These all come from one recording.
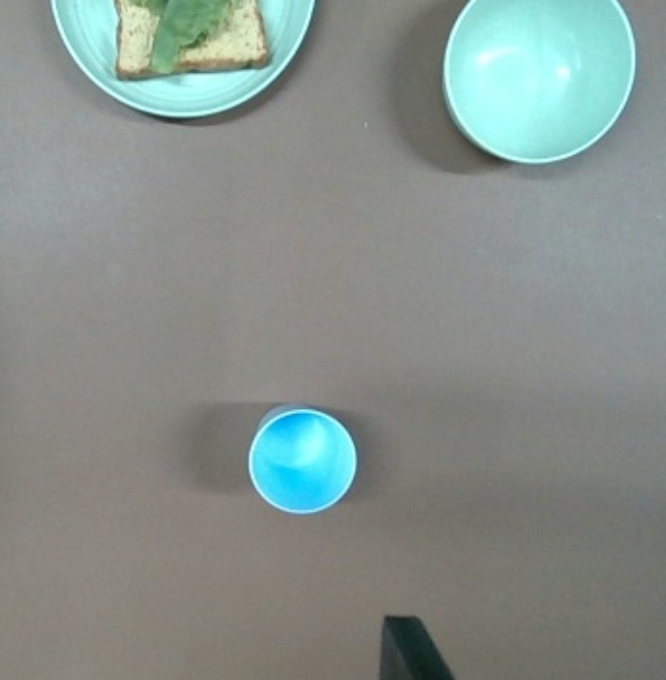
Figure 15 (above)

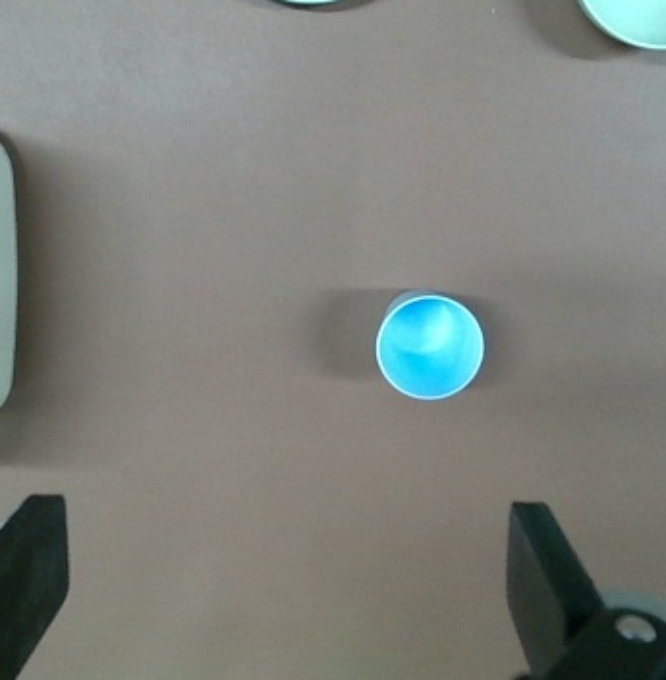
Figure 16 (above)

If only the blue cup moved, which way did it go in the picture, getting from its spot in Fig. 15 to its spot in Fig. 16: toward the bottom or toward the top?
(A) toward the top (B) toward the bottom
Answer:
A
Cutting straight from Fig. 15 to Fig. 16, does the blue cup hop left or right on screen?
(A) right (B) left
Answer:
A
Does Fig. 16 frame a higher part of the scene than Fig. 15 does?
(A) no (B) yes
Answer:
A
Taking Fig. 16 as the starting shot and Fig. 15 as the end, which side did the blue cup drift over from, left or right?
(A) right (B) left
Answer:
A
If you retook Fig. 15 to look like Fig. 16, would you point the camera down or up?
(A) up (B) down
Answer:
B
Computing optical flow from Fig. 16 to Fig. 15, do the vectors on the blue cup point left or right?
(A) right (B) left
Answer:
B
